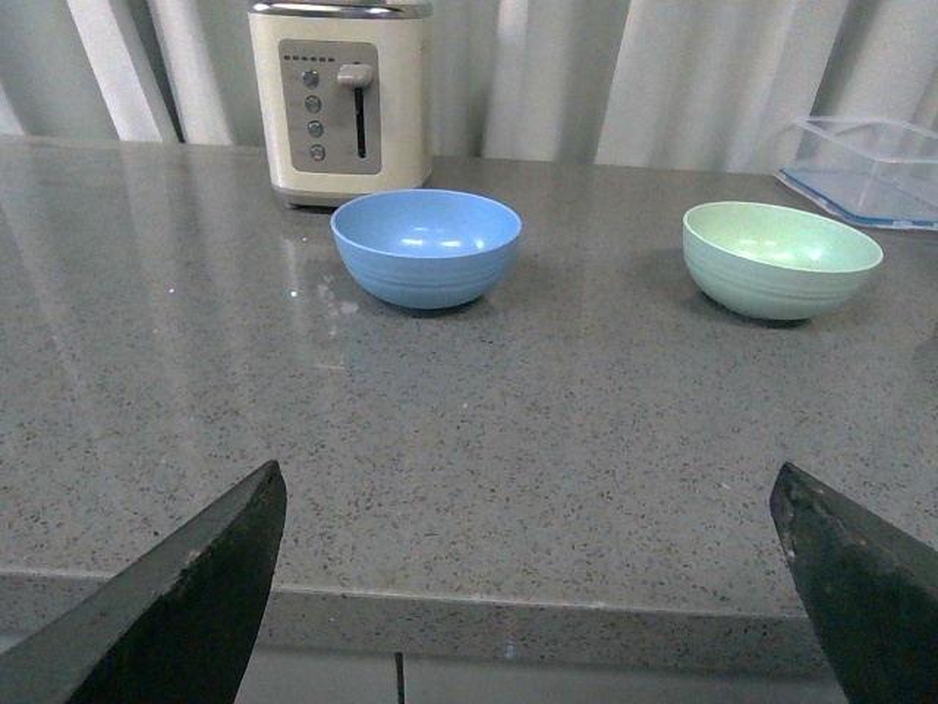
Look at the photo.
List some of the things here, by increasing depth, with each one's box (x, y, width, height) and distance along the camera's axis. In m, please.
- light green bowl: [683, 202, 199, 118], 0.375 m
- blue bowl: [331, 189, 191, 120], 0.472 m
- cream toaster: [249, 0, 183, 207], 0.501 m
- clear plastic container: [778, 117, 160, 113], 0.595 m

